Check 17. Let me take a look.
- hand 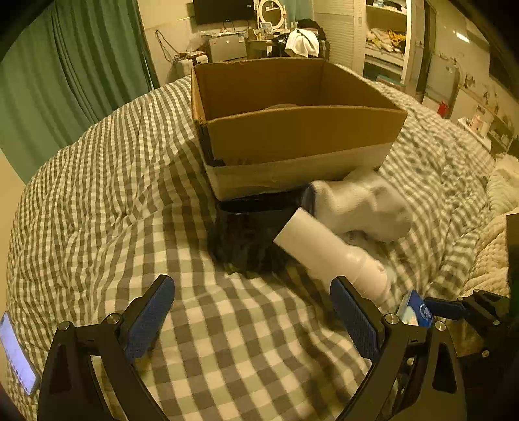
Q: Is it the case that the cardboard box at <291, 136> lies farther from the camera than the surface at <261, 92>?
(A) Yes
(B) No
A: B
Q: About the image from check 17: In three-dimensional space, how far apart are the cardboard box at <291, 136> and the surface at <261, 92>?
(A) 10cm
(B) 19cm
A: B
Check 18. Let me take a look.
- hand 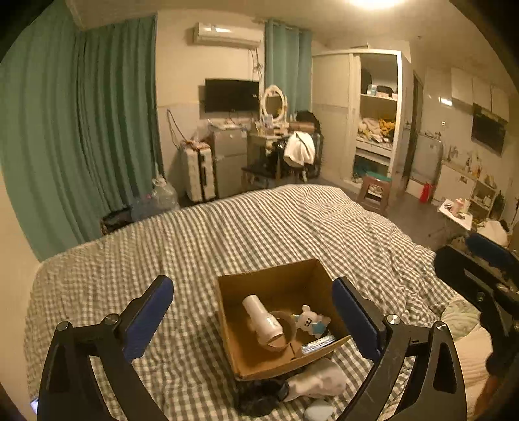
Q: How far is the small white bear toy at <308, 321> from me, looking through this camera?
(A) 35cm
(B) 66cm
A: A
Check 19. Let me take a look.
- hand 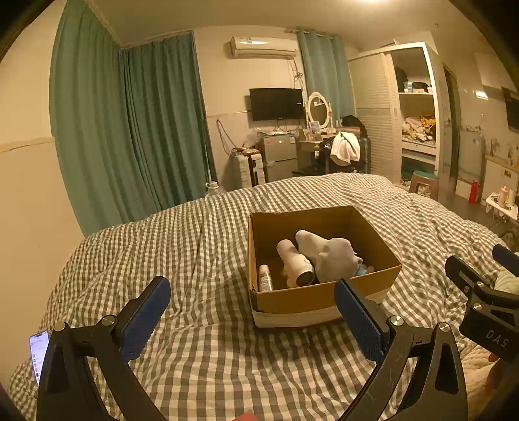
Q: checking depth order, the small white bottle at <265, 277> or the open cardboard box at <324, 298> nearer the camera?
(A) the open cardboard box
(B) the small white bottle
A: A
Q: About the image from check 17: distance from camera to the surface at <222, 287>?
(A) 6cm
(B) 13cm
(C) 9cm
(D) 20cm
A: B
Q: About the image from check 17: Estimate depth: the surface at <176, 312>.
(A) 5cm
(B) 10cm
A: B
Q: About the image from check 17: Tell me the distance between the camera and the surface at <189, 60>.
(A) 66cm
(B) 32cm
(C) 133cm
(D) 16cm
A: C
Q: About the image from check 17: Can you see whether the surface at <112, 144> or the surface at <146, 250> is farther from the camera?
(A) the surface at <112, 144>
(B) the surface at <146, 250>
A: A
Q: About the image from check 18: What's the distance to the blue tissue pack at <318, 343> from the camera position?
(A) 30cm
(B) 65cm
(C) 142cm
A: A
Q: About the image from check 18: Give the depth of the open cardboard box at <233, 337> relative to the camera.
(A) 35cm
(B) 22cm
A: A
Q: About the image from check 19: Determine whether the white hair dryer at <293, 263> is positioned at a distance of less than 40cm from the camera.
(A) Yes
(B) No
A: A
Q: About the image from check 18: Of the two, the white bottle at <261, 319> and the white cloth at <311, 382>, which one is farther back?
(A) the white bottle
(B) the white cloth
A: A
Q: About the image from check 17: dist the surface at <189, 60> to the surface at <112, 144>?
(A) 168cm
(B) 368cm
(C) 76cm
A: A
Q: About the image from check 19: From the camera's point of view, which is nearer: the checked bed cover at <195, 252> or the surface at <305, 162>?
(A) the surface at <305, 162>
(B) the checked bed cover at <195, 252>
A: B
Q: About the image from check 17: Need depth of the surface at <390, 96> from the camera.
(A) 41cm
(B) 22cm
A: A
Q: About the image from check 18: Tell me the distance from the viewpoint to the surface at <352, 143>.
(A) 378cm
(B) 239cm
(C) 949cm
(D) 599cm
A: B
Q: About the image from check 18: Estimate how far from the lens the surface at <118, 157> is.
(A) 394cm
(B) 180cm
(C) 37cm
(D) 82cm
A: B
